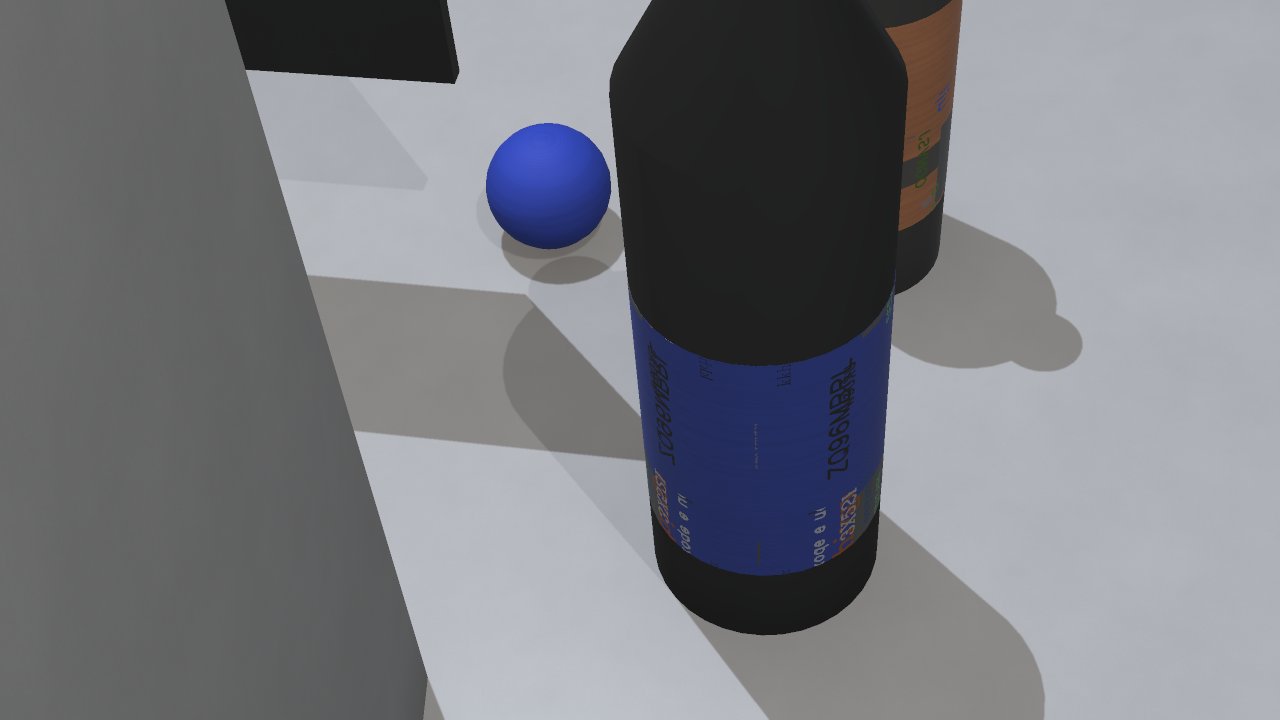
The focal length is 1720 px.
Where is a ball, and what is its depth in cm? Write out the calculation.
Location: (548, 186)
Edge pixels: (548, 123), (548, 248)
Apparent span = 248 - 123 = 125 px
Real span: about 5.6 cm
Distance from the camera = focal length * real span / apparent span = 1720 * 5.6 / 125 = 77.1 cm
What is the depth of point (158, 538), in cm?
35.6
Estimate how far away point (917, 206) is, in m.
0.729
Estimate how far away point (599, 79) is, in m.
0.876
